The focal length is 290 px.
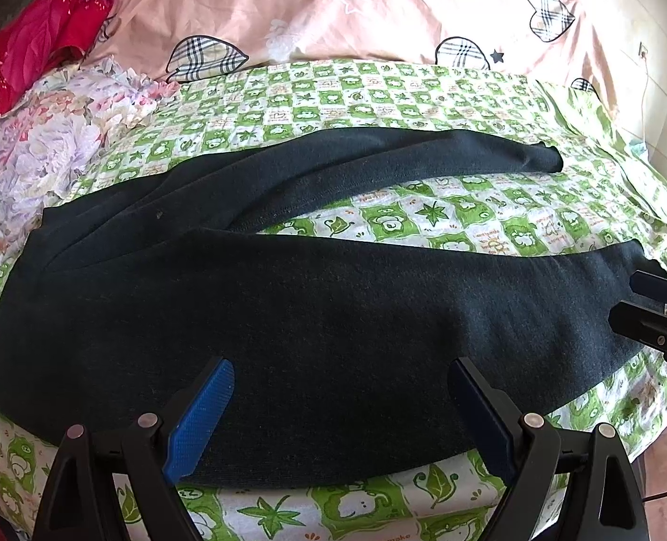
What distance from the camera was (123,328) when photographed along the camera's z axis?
0.148 m

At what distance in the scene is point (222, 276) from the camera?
0.561 ft

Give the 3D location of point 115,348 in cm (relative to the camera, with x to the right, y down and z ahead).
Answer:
(-13.6, 4.7, 13.9)

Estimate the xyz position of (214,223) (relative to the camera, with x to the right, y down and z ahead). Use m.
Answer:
(-0.092, -0.037, 0.212)

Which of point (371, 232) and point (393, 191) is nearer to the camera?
point (371, 232)

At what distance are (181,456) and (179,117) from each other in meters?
0.481

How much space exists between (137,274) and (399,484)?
0.667 feet

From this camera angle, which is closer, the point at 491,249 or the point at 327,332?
the point at 327,332

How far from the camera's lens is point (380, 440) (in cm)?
11.8

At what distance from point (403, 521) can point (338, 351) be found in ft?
0.303

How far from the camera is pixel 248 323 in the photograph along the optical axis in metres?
0.154

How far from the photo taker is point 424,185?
26.8cm

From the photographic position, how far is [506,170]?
0.292 metres

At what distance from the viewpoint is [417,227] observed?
226 mm

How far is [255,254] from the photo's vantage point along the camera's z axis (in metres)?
0.181

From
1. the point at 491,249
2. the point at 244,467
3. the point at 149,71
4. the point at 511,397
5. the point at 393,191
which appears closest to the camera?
the point at 244,467

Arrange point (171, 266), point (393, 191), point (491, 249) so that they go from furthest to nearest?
point (393, 191), point (491, 249), point (171, 266)

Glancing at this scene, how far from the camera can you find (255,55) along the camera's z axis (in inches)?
16.78

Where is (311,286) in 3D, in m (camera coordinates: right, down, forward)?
(-0.013, 0.009, 0.170)

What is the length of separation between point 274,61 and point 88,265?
0.480m

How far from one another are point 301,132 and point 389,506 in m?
0.374

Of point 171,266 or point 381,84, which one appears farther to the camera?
point 381,84

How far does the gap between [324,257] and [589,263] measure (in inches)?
9.29
